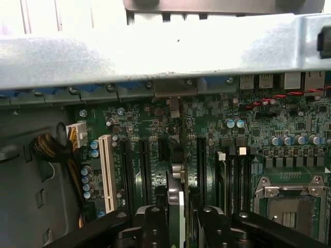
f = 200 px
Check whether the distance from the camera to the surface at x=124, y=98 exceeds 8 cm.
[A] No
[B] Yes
[B] Yes
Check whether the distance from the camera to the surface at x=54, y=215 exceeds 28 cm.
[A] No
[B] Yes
[A] No
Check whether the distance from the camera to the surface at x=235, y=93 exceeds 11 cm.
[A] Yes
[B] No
[A] Yes
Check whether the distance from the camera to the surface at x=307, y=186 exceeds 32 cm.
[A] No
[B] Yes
[A] No
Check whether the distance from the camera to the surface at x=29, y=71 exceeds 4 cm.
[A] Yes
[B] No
[A] Yes
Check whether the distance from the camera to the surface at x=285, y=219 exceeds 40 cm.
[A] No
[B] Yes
[A] No
